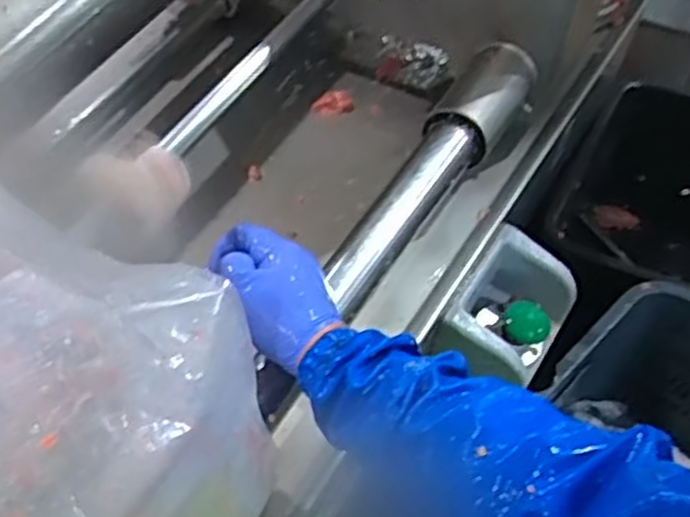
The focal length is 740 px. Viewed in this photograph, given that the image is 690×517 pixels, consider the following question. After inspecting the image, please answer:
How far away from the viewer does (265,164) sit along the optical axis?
0.850 m

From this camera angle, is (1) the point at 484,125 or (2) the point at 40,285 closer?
(2) the point at 40,285

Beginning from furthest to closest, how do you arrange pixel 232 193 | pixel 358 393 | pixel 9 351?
1. pixel 232 193
2. pixel 358 393
3. pixel 9 351

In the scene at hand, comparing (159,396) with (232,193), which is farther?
(232,193)

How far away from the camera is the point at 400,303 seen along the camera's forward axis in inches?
29.24

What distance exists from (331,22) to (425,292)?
16.40 inches

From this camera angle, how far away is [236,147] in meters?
0.865

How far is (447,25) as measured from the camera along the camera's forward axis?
2.736 ft

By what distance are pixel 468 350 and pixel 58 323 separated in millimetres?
475

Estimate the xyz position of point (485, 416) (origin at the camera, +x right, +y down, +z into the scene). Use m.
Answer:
(0.083, 0.097, 0.452)

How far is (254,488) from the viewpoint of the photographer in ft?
1.574

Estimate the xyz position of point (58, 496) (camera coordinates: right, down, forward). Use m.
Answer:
(-0.139, 0.115, 0.332)

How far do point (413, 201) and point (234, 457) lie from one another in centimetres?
31.4

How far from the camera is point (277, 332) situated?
518 millimetres

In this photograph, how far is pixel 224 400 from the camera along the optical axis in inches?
16.13

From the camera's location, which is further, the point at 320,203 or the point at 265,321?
the point at 320,203

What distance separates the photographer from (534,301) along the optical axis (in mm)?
844

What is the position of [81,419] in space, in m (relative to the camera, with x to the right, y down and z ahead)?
(-0.130, 0.079, 0.344)

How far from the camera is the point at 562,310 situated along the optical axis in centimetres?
84.5

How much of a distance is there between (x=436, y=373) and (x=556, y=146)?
0.528 meters

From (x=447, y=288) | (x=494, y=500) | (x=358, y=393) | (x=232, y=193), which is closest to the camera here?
(x=494, y=500)

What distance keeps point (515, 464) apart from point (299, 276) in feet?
0.657

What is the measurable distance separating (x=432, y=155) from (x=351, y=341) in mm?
267
